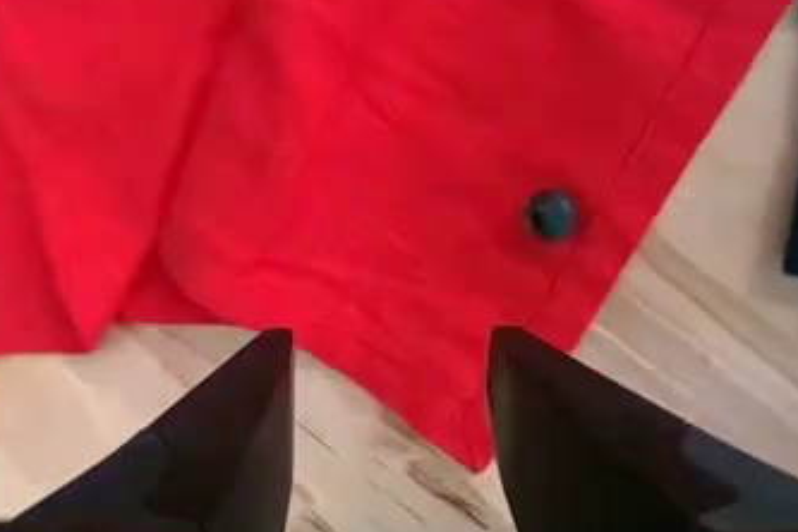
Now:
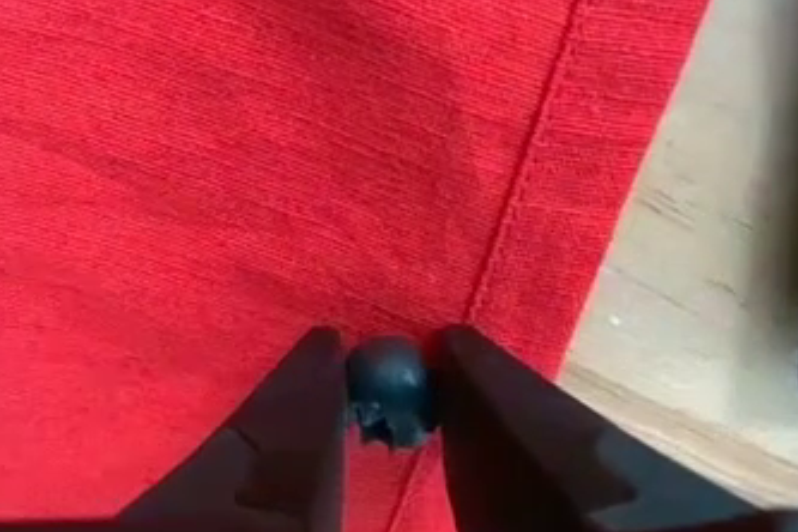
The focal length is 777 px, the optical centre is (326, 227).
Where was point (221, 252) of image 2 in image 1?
[500, 139]
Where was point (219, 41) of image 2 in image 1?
[527, 43]
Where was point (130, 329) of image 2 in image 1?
[445, 168]
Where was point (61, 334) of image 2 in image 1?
[413, 162]
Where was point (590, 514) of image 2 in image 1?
on the gripper
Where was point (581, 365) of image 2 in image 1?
[664, 236]
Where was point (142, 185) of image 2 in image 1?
[474, 99]
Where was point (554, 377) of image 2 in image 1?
[648, 235]
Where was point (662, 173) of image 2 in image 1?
[720, 141]
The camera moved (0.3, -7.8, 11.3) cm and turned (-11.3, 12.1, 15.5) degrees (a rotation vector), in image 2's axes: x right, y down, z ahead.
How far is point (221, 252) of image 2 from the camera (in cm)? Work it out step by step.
In image 1: (500, 139)
Lens distortion: small
With the camera's turn undone = (500, 139) rotated by (11.3, -12.1, -15.5) degrees = (287, -40)
Shift in y = -40 − 252 = -292 px
Pixels from centre = -40 − 227 = -267 px
Depth = (focal length × move down − pixels from centre × move ahead) ÷ shift = (777 × (-7.8) − (-267) × 11.3) ÷ (-292) = (-6060.6 − (-3017.1)) ÷ (-292) = -3043.5 ÷ (-292) = 10.4 cm
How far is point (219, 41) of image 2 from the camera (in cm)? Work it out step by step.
In image 1: (527, 43)
Lens distortion: small
With the camera's turn undone = (527, 43) rotated by (11.3, -12.1, -15.5) degrees = (289, -149)
Shift in y = -149 − 41 = -190 px
Pixels from centre = -149 − 227 = -376 px
Depth = (focal length × move down − pixels from centre × move ahead) ÷ shift = (777 × (-7.8) − (-376) × 11.3) ÷ (-190) = (-6060.6 − (-4248.8)) ÷ (-190) = -1811.8 ÷ (-190) = 9.5 cm
